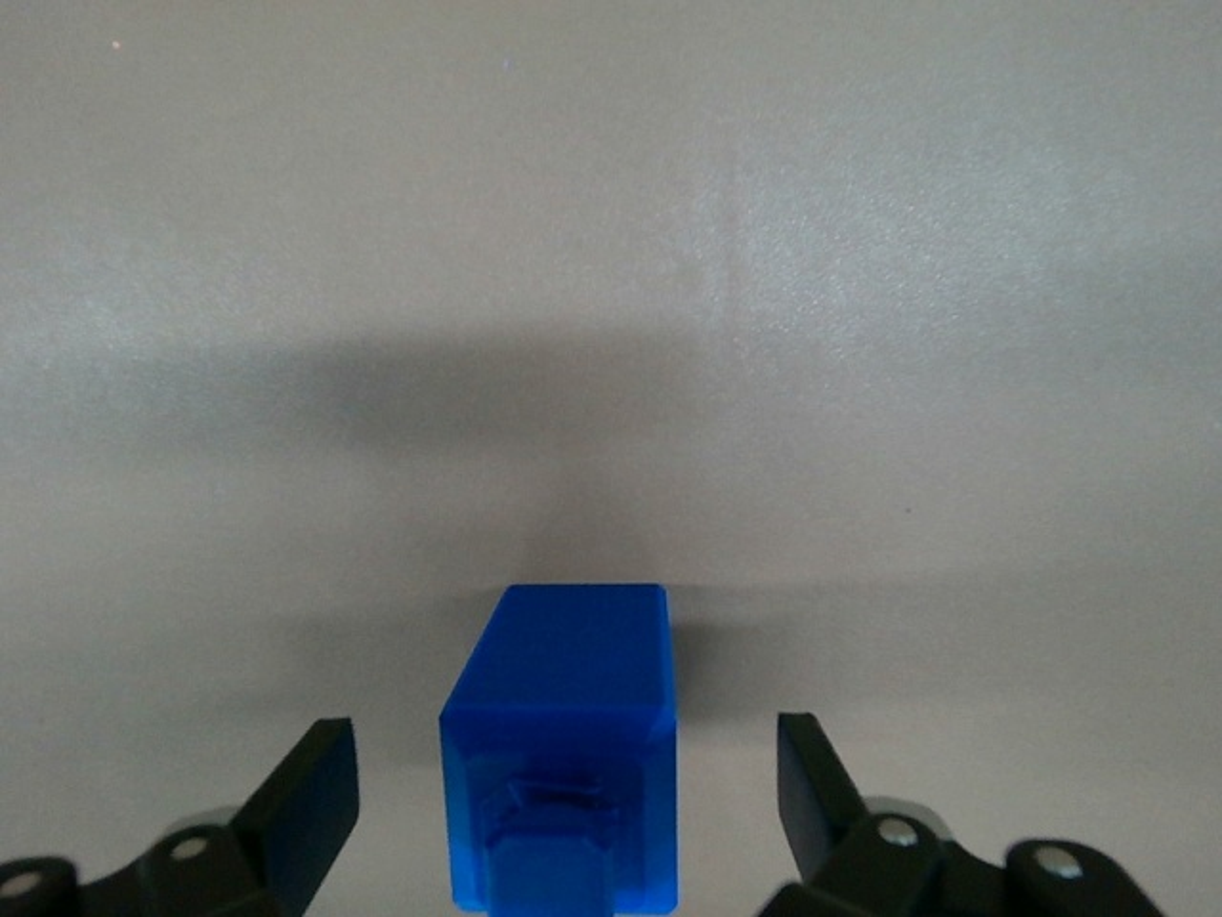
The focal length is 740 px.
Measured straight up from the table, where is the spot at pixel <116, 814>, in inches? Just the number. 0.0
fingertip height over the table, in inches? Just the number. 2.1
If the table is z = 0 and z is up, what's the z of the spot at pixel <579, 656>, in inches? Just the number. 1.6
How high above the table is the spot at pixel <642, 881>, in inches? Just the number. 2.7
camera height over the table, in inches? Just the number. 7.7
